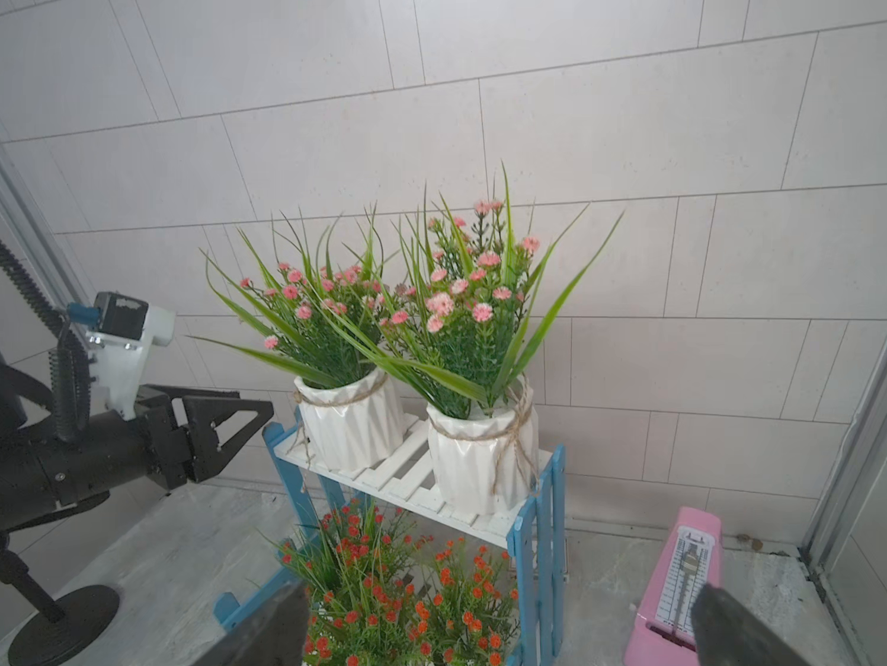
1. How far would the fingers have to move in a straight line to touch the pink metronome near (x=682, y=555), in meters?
0.375 meters
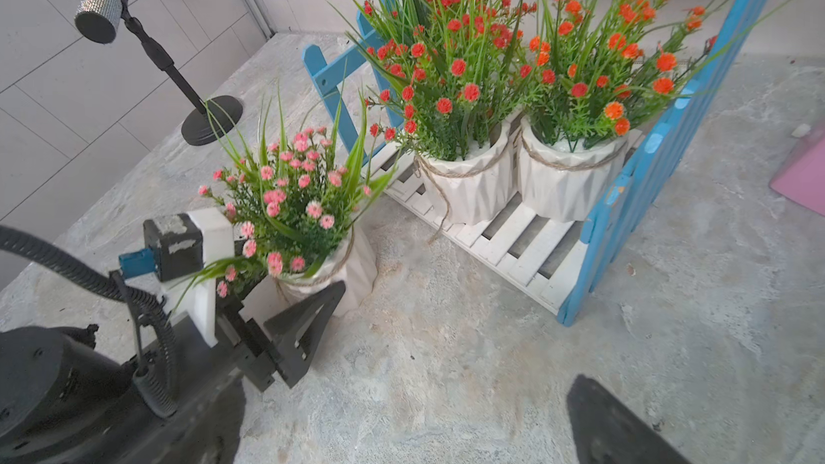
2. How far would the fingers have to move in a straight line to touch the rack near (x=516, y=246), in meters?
0.255 meters
